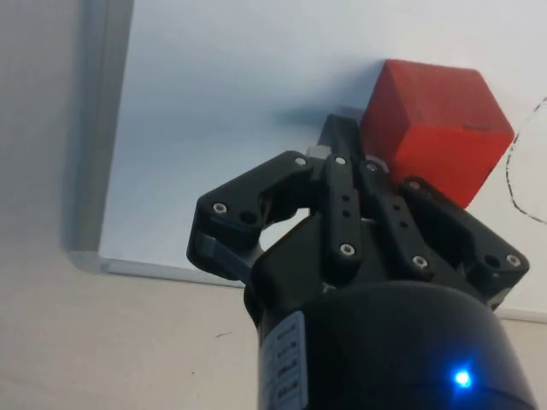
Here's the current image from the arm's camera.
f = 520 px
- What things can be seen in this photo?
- A black robot gripper with a blue light, a red block, and a white board with a dark curved line on it.
- Compared with point (78, 342), is the cube at (435, 129) farther from the camera?
- No.
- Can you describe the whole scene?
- A black robot gripper with a glowing blue light reaches over a white board that lies on a pale surface. A red block is next to the gripper's fingers, and a dark curved line is drawn near the right edge of the view.
- Depth of point (201, 172) from the viewer?
- 31.4 cm.
- Out of the point at (514, 175) and point (54, 80), which one is the farther away?
- The point at (514, 175).
- Could you estimate how far point (530, 295) is from the camera?
- 45.7 cm.
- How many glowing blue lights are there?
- Just one.
